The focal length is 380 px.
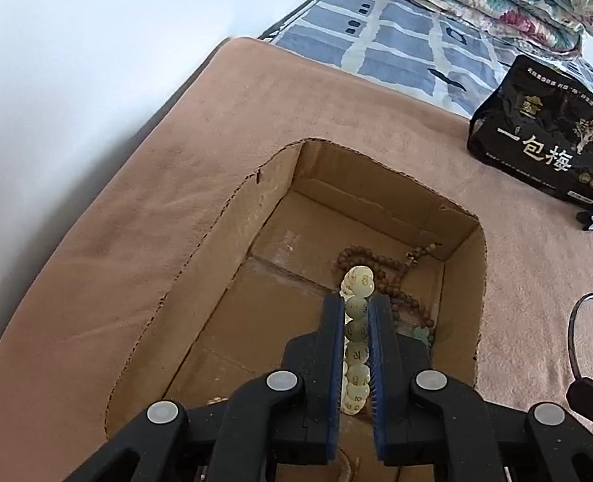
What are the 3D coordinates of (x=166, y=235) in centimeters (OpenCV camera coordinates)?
(-10.4, -0.3, 29.3)

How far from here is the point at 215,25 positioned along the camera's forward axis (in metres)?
0.42

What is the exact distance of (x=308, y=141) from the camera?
0.966 ft

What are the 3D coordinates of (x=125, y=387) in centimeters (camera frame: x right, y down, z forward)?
(-8.6, 7.3, 16.8)

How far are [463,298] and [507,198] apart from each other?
21.4 cm

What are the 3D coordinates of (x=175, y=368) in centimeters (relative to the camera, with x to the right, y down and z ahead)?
(-7.7, 8.0, 22.3)

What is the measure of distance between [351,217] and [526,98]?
0.26 meters

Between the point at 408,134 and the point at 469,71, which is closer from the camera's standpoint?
the point at 408,134

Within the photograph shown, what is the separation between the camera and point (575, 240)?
0.39 metres

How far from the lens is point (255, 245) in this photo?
0.959ft

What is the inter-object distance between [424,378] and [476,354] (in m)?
0.16

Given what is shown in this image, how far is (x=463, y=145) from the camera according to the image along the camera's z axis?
0.45 m

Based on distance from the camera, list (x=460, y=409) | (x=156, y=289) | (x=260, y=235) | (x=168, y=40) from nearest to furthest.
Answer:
1. (x=460, y=409)
2. (x=156, y=289)
3. (x=260, y=235)
4. (x=168, y=40)

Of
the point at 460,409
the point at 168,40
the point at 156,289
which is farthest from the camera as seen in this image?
the point at 168,40

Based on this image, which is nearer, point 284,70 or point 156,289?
point 156,289

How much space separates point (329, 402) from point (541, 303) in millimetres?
334

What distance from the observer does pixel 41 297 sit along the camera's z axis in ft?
0.77

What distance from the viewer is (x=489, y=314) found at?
11.87 inches

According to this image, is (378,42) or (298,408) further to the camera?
(378,42)

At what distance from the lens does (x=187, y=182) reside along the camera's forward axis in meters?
0.33

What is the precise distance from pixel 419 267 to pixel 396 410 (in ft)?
0.83

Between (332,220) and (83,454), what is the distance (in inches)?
10.42

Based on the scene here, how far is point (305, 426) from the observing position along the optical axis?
0.07 meters
